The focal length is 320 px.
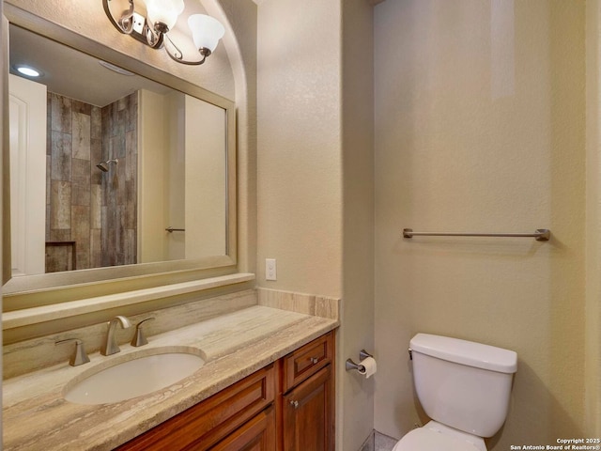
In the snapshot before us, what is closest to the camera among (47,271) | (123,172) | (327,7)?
(47,271)

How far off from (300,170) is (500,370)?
130 cm

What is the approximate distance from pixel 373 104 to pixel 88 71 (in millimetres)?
1427

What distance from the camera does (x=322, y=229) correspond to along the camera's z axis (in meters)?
1.61

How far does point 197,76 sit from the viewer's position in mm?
1607

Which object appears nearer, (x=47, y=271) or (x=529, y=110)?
(x=47, y=271)

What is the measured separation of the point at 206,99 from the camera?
5.41 ft

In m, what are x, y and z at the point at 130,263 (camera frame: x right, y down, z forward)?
(-0.72, 0.16, 1.35)

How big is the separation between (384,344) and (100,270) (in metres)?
1.52

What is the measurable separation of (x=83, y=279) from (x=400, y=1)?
2136 mm

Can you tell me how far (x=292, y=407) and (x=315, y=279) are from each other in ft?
1.94

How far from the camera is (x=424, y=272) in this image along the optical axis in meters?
1.75

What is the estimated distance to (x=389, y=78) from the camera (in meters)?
1.85

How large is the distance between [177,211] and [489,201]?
1.54 meters

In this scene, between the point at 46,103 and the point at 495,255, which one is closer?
the point at 46,103

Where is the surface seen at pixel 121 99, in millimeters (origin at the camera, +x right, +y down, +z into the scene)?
(-757, -535, 1341)

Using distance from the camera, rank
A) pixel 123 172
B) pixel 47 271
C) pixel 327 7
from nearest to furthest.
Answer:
pixel 47 271 < pixel 123 172 < pixel 327 7

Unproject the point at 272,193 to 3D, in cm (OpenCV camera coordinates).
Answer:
(-16, -18, 180)

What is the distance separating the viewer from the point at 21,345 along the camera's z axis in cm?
101

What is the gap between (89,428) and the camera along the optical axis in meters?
0.77

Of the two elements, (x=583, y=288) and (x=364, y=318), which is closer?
(x=583, y=288)

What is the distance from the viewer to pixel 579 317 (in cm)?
139

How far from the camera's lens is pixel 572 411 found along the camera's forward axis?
4.60 ft
